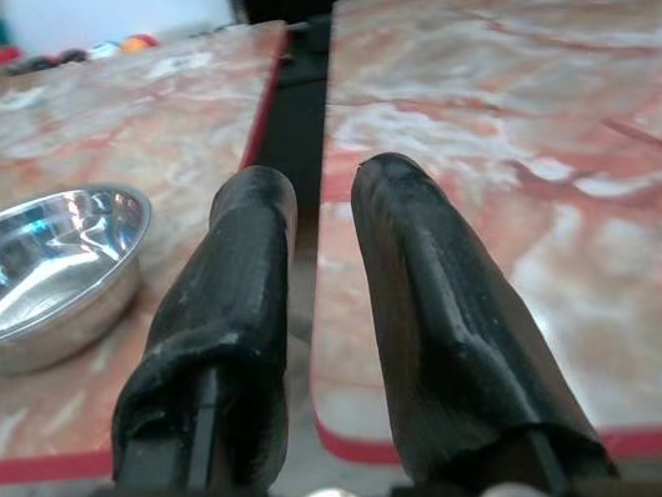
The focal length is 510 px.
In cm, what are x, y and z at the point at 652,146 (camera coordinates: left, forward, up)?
(-20.1, 31.8, 6.4)

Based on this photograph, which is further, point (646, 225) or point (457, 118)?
point (457, 118)

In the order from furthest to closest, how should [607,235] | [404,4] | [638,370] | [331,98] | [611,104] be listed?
[404,4] > [331,98] > [611,104] > [607,235] > [638,370]

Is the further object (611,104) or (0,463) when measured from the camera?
(611,104)

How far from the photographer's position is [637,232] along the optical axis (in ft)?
0.848

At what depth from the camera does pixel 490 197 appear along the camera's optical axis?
303 mm

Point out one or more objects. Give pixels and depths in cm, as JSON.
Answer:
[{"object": "bowl", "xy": [21, 261], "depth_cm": 28.8}]

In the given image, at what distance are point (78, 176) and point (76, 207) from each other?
179 mm

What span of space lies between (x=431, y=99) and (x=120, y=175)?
0.284m

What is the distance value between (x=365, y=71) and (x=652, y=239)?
0.347 m

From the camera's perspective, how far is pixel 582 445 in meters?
0.070

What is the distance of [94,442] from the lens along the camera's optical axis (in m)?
0.215

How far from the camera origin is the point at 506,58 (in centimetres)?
48.6

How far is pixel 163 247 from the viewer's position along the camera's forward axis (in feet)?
1.037

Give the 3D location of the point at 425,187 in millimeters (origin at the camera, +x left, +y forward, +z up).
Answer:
(-16, 85, 10)

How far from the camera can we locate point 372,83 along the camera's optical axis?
491 mm

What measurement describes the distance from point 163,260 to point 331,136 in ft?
0.578

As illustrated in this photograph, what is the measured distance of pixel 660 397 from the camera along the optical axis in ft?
0.620
